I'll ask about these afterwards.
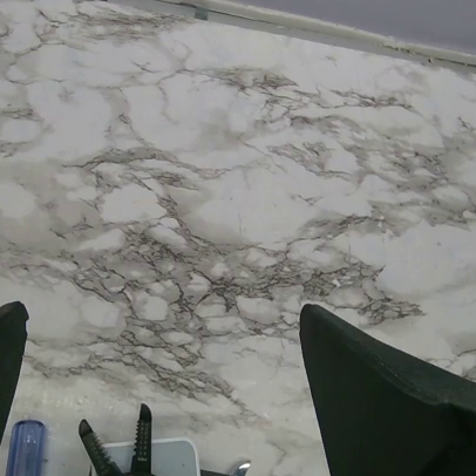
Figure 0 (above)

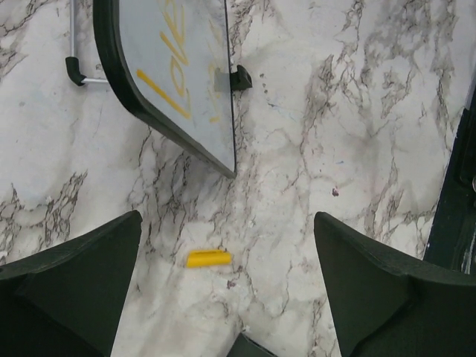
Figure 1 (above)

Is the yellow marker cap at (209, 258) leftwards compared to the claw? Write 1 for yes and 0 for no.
1
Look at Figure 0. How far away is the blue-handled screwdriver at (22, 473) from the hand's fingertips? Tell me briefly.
The blue-handled screwdriver at (22, 473) lies roughly 8.8 inches from the fingertips.
